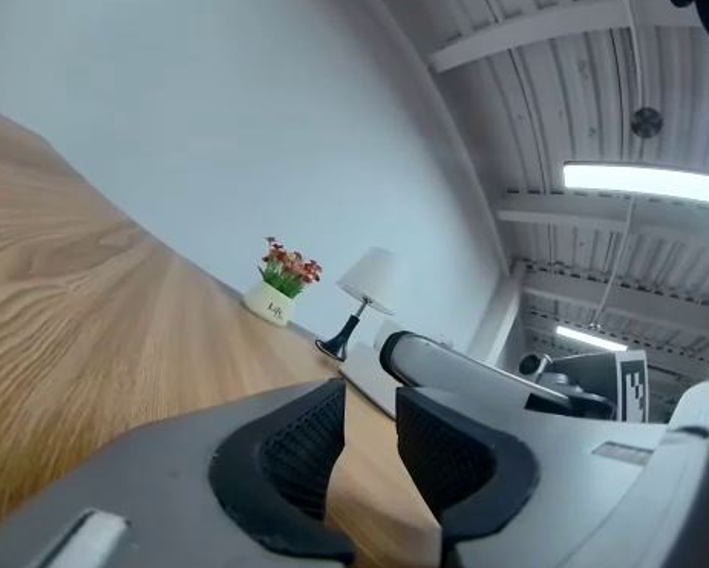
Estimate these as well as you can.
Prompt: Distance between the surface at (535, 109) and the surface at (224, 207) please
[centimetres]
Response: 236.4 cm or so.

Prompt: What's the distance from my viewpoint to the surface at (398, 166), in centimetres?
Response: It's roughly 141.5 cm from the lens.

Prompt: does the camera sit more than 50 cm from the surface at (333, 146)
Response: Yes.

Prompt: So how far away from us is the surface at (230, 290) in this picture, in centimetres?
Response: 59.6 cm from the camera.

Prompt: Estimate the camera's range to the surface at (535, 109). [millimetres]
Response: The surface at (535, 109) sits about 1276 mm away.

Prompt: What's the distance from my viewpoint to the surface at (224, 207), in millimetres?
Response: Depth: 908 mm.

